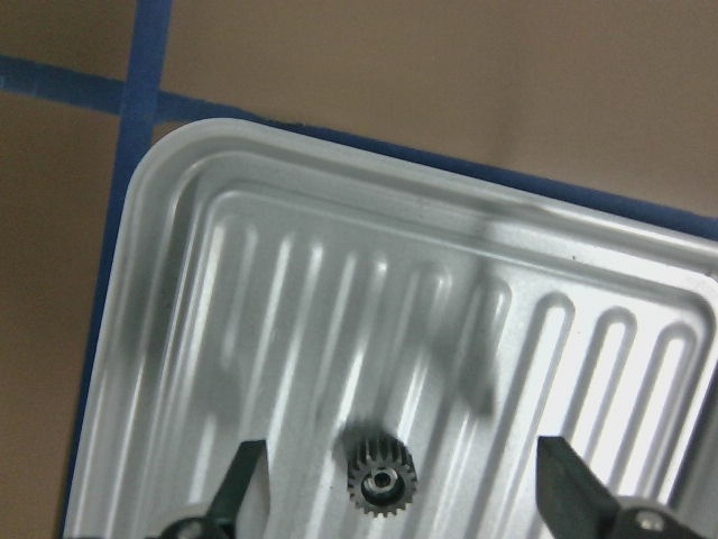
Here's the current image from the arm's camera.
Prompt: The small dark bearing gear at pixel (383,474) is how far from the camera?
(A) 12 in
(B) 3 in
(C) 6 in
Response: C

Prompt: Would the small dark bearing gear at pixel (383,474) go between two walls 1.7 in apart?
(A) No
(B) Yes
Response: B

